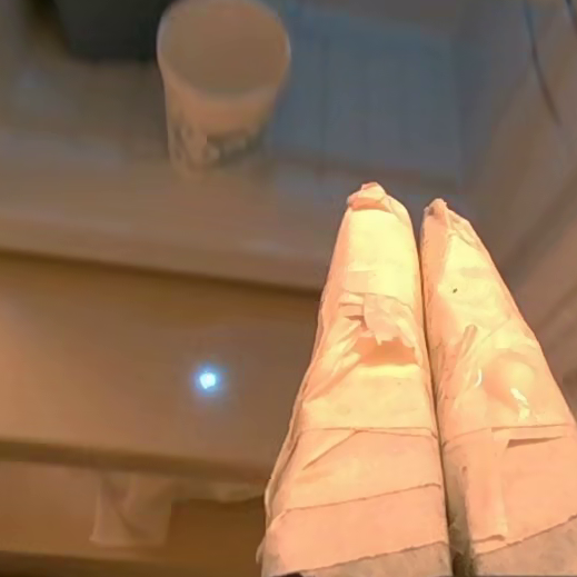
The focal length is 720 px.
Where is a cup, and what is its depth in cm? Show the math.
Pixel: (220, 73)
Edge pixels: (163, 84), (289, 69)
Apparent size = √((289 - 163)² + (84 - 69)²) = 127 px
Real size ≈ 6.5 cm
Distance = focal length × real size / apparent size = 720 × 6.5 / 127 = 36.9 cm
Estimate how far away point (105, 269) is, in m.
0.460
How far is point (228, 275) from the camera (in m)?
0.446
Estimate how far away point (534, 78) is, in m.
0.394
